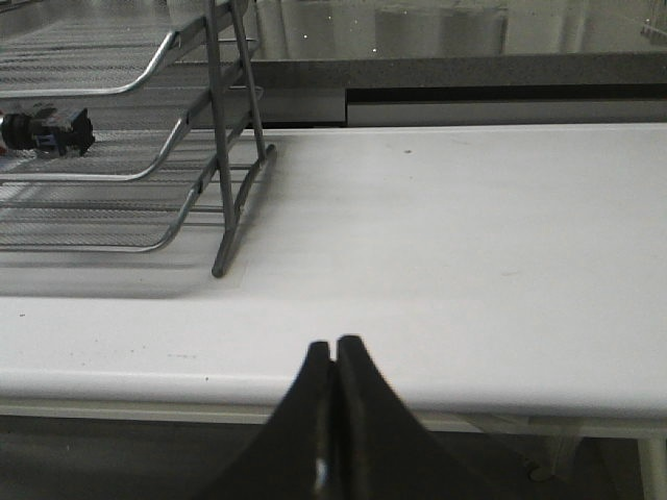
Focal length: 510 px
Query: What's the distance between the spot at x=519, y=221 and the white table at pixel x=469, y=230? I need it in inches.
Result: 2 inches.
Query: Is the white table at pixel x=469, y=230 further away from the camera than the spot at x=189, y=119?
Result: Yes.
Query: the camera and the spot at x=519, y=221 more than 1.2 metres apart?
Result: No.
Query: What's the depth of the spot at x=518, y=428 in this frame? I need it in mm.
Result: 339 millimetres.
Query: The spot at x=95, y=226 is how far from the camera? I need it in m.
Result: 0.51 metres.
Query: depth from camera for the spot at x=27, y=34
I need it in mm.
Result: 566 millimetres.
